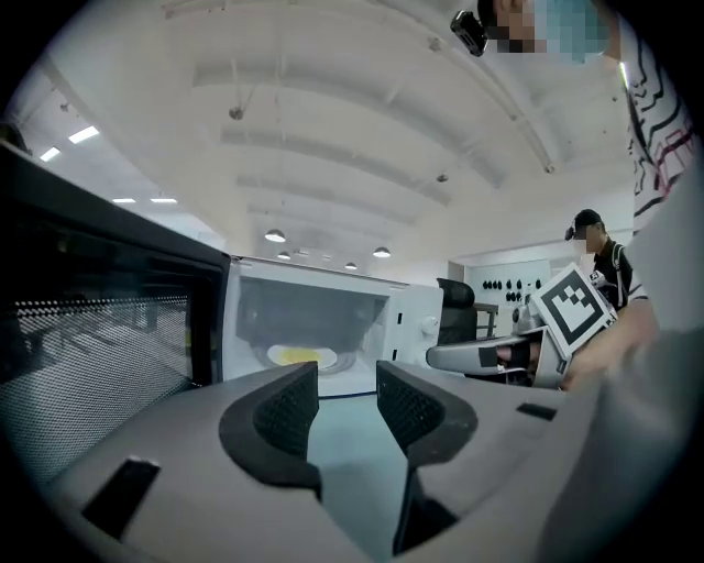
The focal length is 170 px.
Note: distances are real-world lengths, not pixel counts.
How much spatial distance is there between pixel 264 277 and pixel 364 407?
0.31 metres

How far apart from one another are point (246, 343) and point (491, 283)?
20.224 ft

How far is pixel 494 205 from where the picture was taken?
3.19 m

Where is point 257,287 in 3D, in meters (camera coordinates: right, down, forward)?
(-0.276, 0.018, 0.451)

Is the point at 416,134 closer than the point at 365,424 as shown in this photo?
No

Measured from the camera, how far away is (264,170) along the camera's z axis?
10.149 ft

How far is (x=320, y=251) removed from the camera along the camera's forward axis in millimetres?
6014

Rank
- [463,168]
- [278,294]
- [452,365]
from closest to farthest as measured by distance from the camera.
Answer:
1. [452,365]
2. [278,294]
3. [463,168]

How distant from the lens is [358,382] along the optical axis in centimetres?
31.5

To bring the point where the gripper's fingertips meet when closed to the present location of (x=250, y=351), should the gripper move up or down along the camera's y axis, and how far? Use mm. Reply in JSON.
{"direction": "down", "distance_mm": 104}

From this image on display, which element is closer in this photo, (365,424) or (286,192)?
(365,424)

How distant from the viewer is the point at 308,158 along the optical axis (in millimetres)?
2902

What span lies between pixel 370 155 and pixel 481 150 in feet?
6.97

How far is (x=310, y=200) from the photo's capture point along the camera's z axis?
4.17m

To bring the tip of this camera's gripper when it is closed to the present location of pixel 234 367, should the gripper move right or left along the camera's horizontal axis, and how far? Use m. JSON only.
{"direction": "left", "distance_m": 0.206}

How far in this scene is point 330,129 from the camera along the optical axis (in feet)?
7.43

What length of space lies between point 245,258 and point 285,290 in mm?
285

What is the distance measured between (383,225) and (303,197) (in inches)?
101.44

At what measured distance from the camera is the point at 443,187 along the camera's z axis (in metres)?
3.31

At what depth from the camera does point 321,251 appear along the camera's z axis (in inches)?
236.84

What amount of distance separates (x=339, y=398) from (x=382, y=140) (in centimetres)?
356.7

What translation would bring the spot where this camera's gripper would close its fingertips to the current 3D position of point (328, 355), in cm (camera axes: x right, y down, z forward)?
(-6.3, 12.2, 26.0)

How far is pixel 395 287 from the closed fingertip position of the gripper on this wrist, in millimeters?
243

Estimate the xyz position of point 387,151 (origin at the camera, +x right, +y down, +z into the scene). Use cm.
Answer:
(69.4, -251.0, 267.2)

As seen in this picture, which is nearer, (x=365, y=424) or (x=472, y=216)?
(x=365, y=424)

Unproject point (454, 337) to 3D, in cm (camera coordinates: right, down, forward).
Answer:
(66.4, 35.8, 93.9)

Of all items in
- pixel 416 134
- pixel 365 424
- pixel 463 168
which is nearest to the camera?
pixel 365 424
